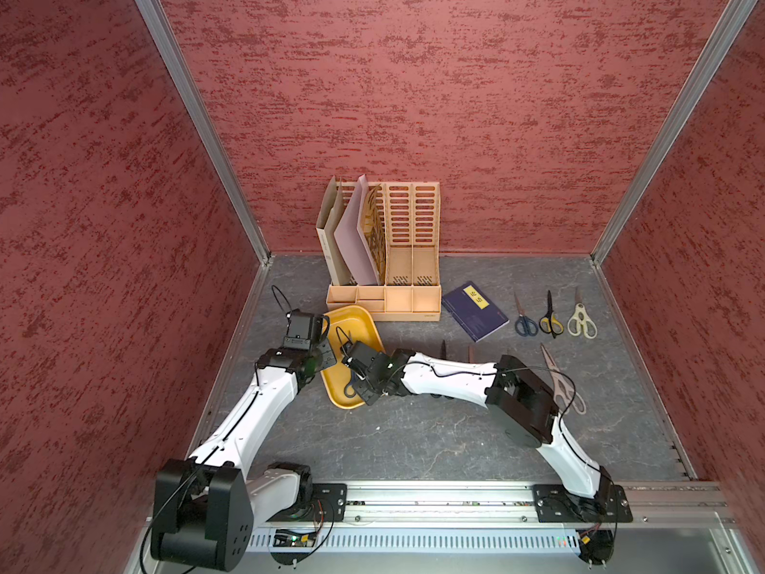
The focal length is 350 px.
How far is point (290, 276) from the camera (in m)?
1.174
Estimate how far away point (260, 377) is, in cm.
55.4
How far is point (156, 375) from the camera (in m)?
0.757
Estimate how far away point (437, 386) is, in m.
0.606
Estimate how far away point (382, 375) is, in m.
0.663
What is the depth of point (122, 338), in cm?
67.0
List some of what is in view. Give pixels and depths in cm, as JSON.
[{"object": "wooden desk file organizer", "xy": [409, 289], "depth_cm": 102.2}, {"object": "purple folder", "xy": [347, 235], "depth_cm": 95.7}]
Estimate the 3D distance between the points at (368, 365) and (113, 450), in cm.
49.3
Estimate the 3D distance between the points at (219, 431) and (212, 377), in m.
0.610
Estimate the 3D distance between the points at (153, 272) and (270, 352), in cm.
37.1
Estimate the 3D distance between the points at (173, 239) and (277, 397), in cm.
53.6
